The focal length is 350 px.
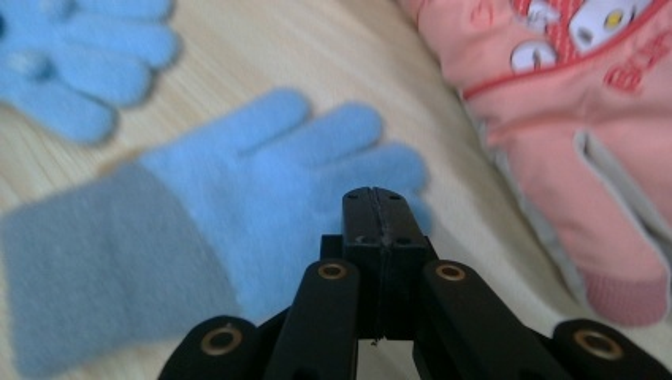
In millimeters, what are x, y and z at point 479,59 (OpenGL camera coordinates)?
(45, 41, -108)

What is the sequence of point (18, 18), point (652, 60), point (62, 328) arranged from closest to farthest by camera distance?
1. point (652, 60)
2. point (62, 328)
3. point (18, 18)

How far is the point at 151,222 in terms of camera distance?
12.2cm

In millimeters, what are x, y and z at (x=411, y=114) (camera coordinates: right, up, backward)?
(29, 29, -131)

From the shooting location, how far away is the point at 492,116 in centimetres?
10.7

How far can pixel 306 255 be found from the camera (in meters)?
0.117

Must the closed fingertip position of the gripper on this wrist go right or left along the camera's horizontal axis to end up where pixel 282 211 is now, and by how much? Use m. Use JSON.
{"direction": "left", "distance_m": 0.027}

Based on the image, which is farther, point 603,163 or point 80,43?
point 80,43

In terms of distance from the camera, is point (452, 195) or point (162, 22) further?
point (162, 22)

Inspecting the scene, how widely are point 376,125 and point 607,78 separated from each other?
70 mm

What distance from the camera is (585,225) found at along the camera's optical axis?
9.5 centimetres

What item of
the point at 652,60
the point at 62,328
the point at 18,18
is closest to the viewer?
the point at 652,60

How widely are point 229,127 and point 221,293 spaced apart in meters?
0.061

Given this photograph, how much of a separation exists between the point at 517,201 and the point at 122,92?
153 millimetres

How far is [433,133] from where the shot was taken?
0.422 feet

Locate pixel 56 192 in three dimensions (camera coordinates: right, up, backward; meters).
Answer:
(-0.103, -0.001, -0.127)

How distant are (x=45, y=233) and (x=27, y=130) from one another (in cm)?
4.4

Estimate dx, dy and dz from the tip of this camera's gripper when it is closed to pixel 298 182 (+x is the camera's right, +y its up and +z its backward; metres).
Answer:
(-0.022, 0.009, -0.012)

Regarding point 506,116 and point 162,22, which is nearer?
point 506,116

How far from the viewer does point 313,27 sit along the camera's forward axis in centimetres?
14.4

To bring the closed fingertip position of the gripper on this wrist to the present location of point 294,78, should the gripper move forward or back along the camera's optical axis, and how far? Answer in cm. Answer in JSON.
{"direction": "forward", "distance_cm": 2.5}

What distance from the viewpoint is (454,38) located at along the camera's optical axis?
112 mm

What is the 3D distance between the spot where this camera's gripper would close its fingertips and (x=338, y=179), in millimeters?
18

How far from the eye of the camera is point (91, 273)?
0.387 ft

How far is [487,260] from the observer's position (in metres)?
0.115

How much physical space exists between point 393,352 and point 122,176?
11.3 centimetres

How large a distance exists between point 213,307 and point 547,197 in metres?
0.110
